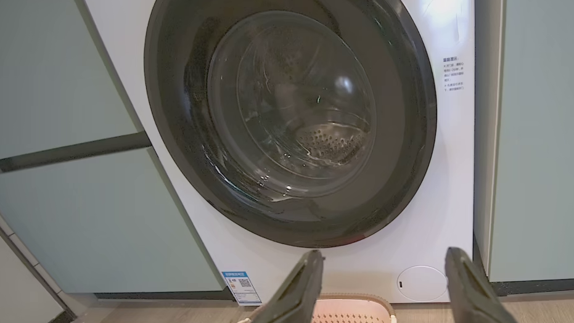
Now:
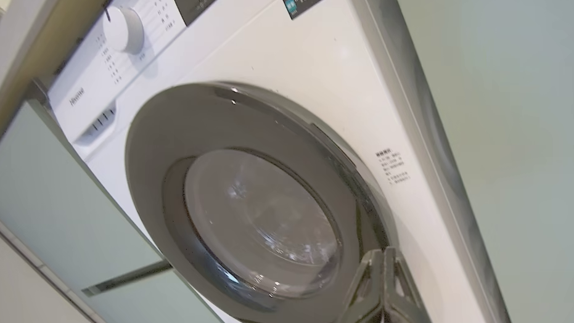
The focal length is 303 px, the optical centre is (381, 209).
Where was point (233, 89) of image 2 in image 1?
out of view
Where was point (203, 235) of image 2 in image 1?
[211, 111]
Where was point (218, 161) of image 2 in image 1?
[270, 29]
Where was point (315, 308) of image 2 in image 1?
[322, 207]
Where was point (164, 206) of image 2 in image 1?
[182, 63]
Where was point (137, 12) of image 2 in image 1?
out of view
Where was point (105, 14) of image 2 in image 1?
out of view
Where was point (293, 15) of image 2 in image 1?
out of view
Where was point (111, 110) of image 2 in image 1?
out of view
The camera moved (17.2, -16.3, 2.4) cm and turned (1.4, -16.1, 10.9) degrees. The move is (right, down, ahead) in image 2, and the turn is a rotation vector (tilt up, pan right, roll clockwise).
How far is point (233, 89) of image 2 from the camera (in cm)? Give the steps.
In image 1: out of view, so can't triangulate
Depth by eye ≈ 36.1 cm
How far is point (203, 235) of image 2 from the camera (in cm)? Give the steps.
In image 1: (211, 111)
Lens distortion: small
Without the rotation = (211, 111) rotated by (-1.4, 16.1, -10.9) degrees = (298, 152)
Disparity in x = 298 - 203 = 95 px
Pixels from centre = 298 - 381 = -83 px
Depth = (focal length · move right - pixels from centre · move ahead) / disparity = (303 · 17.2 - (-83) · 2.4) / 95 = (5211.6 - (-199.2)) / 95 = 5410.8 / 95 = 57.0 cm
